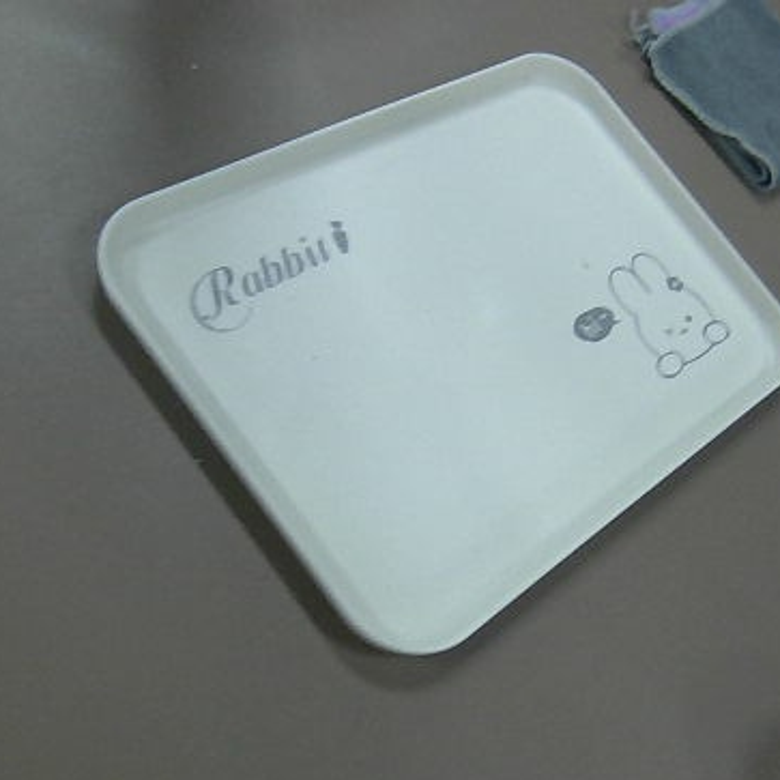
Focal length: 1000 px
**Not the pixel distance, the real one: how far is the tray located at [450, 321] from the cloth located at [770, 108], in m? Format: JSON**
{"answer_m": 0.294}

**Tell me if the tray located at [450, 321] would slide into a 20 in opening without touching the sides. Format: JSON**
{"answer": true}

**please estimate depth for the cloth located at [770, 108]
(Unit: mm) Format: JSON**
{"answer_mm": 607}

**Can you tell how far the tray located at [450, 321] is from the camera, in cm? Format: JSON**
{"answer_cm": 45.8}

